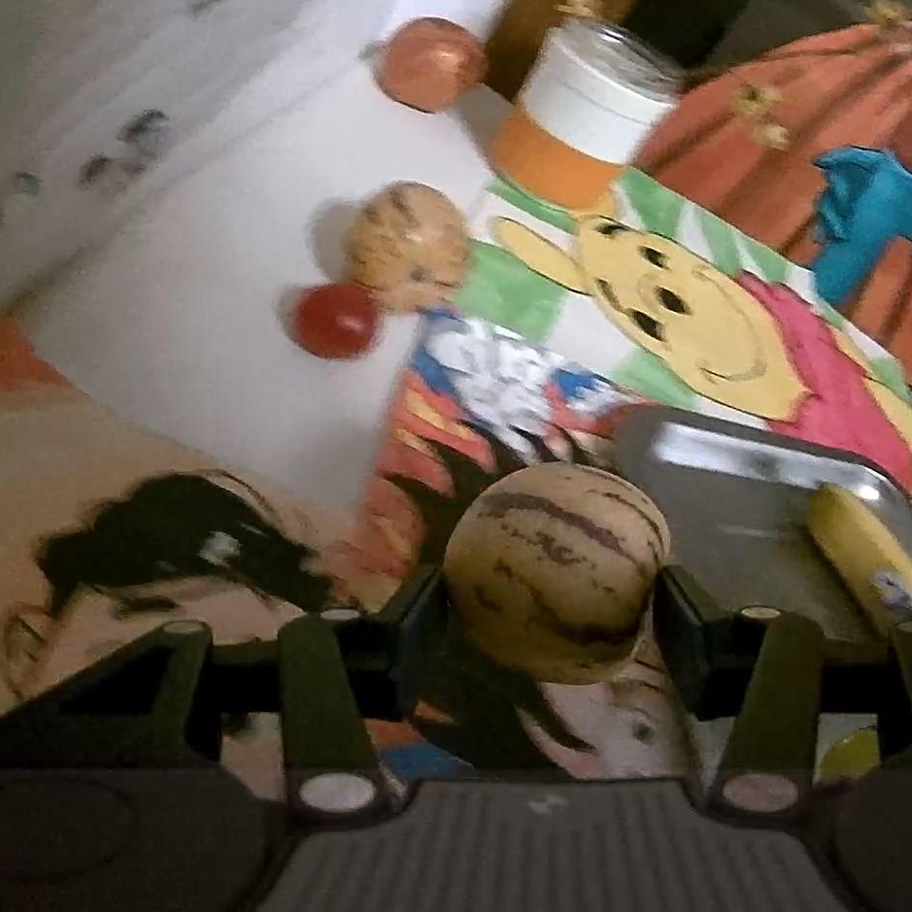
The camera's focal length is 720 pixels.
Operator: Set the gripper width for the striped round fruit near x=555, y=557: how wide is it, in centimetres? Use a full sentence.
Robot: Measured across, the striped round fruit near x=555, y=557 comes to 4.2 centimetres.
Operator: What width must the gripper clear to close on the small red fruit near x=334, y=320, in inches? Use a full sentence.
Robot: A gripper closing on the small red fruit near x=334, y=320 needs an opening of about 1.3 inches.
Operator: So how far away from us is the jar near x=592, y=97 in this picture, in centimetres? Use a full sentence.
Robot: In camera coordinates, the jar near x=592, y=97 has a depth of 37.8 centimetres.
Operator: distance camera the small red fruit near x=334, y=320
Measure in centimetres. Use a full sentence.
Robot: The distance between the lens and the small red fruit near x=334, y=320 is 24.5 centimetres.
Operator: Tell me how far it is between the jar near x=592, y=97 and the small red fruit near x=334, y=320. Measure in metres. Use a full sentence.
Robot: As the crow flies, the jar near x=592, y=97 to the small red fruit near x=334, y=320 is 0.220 metres.
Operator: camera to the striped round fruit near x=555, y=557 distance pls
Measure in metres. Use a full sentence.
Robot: Seen from the camera, the striped round fruit near x=555, y=557 lies at a depth of 0.136 metres.
